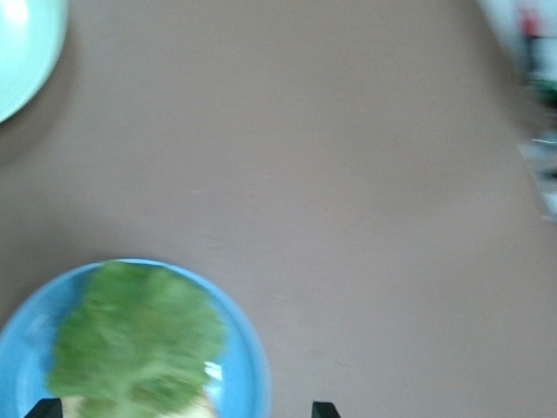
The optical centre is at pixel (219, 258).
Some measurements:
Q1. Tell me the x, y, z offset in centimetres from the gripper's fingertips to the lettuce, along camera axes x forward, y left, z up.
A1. 13.2, 4.7, 0.2

